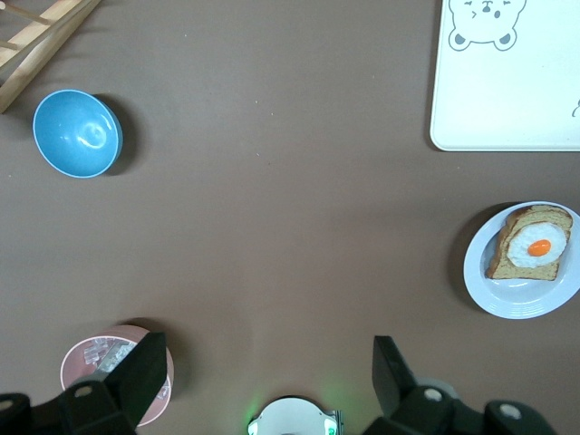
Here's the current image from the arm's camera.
The estimated distance from the surface at (x=169, y=173) to the surface at (x=519, y=372) is 78.4 cm.
Measured in 3D, the distance from the surface at (x=149, y=412) to the surface at (x=303, y=142) is 57.8 cm.
The surface at (x=303, y=142) is at a depth of 59.2 cm.
